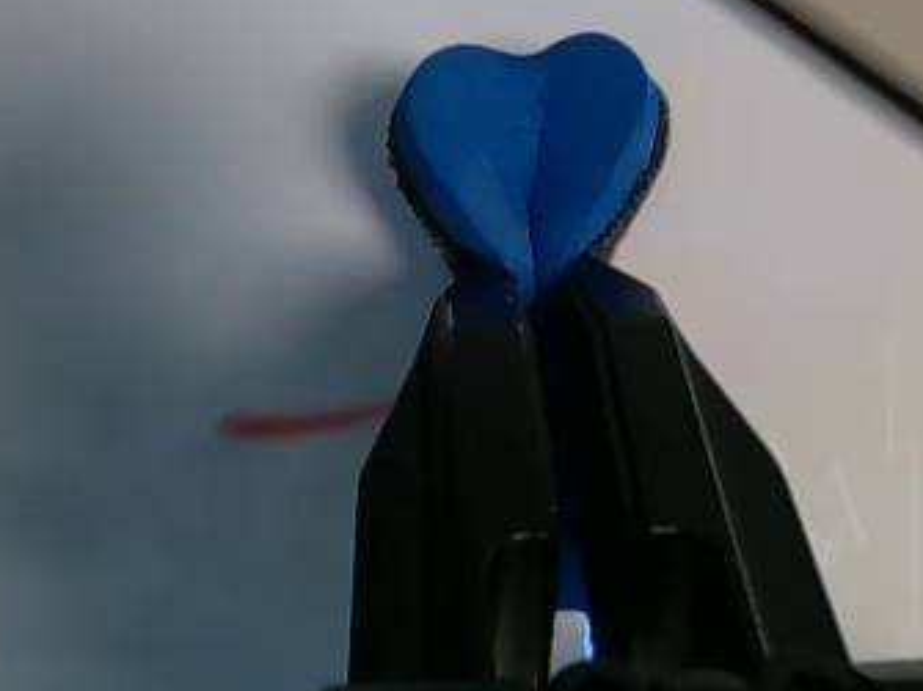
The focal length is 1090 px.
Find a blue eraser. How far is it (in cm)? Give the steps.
Location: (519, 139)
Endpoints: (421, 218), (643, 64)
Span in pixels = sqrt((643 - 421)^2 + (218 - 64)^2) = 270 px
True span ≈ 3.9 cm
Distance from the camera = focal length * true span / span in pixels = 1090 * 3.9 / 270 = 15.7 cm
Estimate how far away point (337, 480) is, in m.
0.17
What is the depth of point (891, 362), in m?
0.17
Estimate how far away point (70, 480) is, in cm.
17.6
